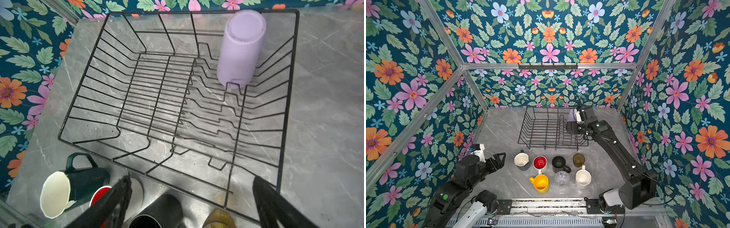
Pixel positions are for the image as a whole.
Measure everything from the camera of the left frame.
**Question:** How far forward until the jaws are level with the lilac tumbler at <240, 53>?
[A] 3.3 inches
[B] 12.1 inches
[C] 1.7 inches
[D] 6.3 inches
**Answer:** D

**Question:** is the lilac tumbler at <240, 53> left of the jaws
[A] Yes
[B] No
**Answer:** B

